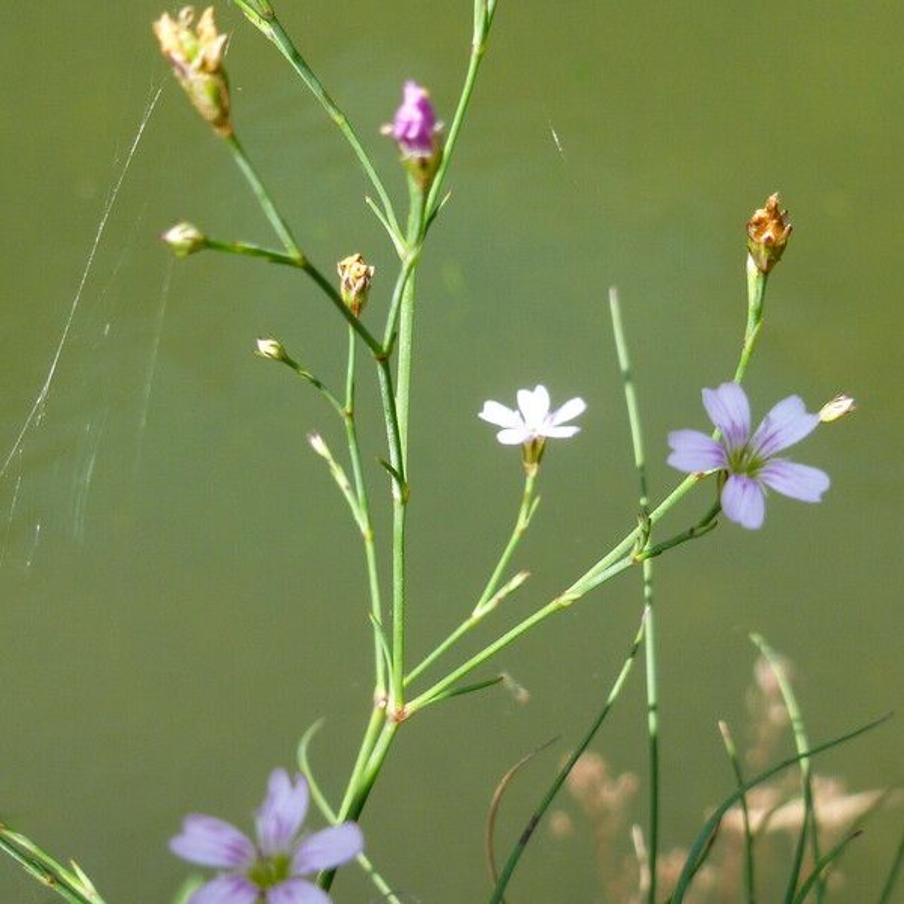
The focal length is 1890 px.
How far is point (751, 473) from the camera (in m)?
0.124
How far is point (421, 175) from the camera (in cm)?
11.2
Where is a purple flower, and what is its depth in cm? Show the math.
Pixel: (751, 452)
Endpoints: (677, 430), (827, 488)
Span in pixels = √((827 - 677)² + (488 - 430)²) = 161 px
True span ≈ 1.1 cm
Depth = focal length · true span / span in pixels = 1890 · 1.1 / 161 = 12.9 cm
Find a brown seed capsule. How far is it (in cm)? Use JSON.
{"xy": [198, 62], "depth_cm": 10.9}
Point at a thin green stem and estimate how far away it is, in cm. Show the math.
Pixel: (650, 598)
Endpoints: (613, 287), (654, 901)
Span in pixels = √((654 - 613)² + (901 - 287)²) = 615 px
True span ≈ 4.5 cm
Depth = focal length · true span / span in pixels = 1890 · 4.5 / 615 = 13.8 cm
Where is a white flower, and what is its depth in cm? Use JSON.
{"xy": [532, 418], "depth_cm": 13.5}
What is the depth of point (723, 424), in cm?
12.3
